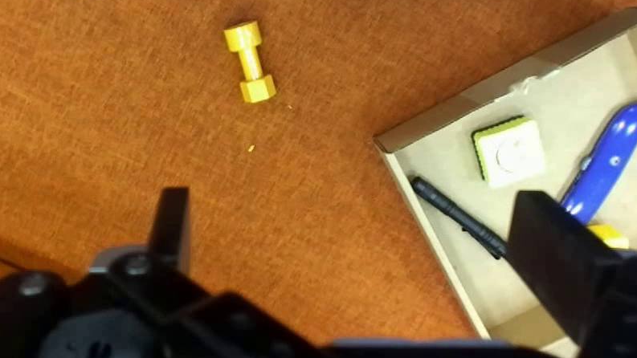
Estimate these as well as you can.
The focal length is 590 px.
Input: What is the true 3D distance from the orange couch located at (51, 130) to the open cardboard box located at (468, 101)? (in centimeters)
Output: My estimate is 38 cm.
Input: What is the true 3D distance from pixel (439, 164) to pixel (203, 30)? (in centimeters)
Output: My estimate is 25 cm.
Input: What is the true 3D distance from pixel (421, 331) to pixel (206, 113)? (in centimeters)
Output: My estimate is 32 cm.
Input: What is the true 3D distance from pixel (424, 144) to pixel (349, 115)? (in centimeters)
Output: My estimate is 7 cm.
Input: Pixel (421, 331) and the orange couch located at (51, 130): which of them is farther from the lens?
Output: Pixel (421, 331) is further away.
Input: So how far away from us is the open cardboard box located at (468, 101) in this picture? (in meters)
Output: About 0.52 m from the camera.
